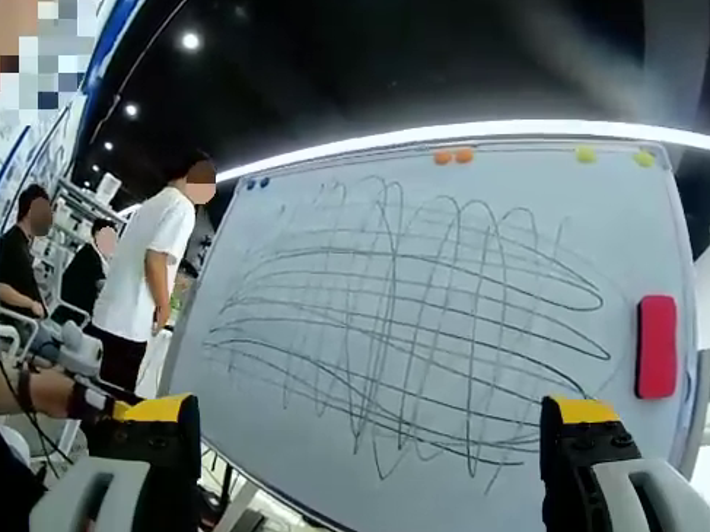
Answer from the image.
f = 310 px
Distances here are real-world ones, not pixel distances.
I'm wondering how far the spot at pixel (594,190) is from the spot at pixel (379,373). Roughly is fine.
394 mm.
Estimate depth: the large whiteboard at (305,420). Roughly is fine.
385 mm.
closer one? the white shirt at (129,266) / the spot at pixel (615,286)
The spot at pixel (615,286).
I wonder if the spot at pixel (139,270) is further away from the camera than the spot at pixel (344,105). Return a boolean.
False
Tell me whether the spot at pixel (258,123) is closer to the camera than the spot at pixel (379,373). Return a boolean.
False
